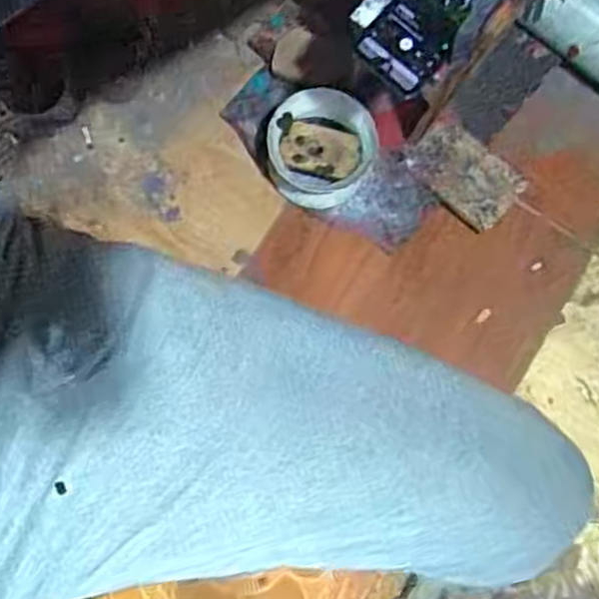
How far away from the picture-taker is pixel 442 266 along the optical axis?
103.6 centimetres

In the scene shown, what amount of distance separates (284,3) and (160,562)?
820mm

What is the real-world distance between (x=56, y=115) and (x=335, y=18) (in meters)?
0.42

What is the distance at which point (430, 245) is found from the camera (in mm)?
1035

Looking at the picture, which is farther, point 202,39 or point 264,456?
point 202,39

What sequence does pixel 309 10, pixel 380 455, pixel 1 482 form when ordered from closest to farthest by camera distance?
pixel 1 482, pixel 380 455, pixel 309 10

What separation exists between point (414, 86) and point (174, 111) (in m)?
0.48

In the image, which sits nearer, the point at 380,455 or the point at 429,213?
the point at 380,455

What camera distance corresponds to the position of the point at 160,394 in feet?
1.36

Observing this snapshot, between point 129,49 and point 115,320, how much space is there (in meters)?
0.73

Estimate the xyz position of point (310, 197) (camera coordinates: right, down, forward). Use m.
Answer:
(0.016, -0.144, 1.010)

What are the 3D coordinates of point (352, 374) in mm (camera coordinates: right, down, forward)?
(32, 45, 452)

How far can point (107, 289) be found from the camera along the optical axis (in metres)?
0.42

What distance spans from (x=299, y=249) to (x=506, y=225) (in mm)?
290

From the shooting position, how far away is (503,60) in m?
1.03

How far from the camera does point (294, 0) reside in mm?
1023

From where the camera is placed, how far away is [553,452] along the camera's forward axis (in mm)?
488

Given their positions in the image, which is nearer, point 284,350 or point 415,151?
point 284,350

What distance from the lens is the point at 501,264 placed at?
1031mm

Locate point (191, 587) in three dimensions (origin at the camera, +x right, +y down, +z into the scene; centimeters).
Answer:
(-14.0, 36.4, 95.6)

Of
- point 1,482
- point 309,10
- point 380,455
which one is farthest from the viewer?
point 309,10

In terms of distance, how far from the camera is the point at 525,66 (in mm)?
1031

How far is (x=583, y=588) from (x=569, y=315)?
0.35m
